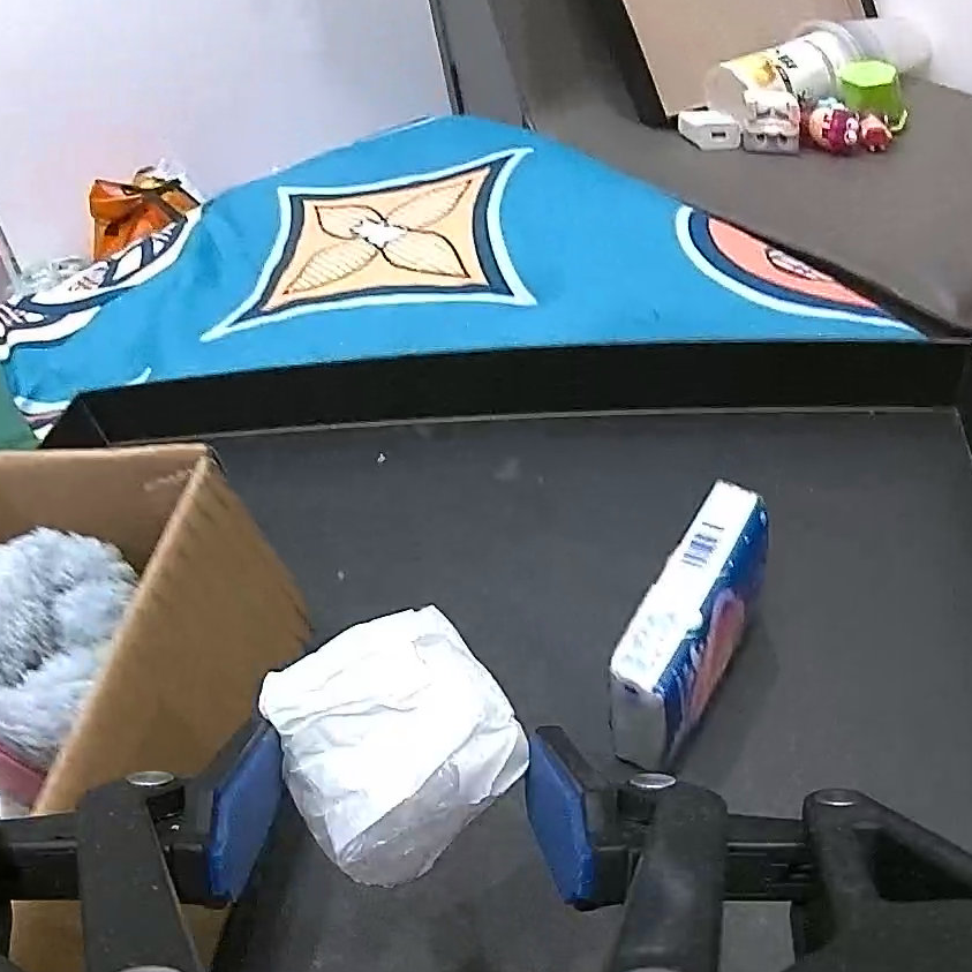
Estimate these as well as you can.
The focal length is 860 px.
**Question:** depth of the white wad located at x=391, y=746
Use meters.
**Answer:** 0.132

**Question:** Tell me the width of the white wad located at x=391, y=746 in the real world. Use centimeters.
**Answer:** 3.8

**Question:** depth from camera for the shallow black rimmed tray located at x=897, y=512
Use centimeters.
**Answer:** 27.4

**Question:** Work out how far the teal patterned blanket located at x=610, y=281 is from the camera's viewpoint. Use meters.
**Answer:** 0.420

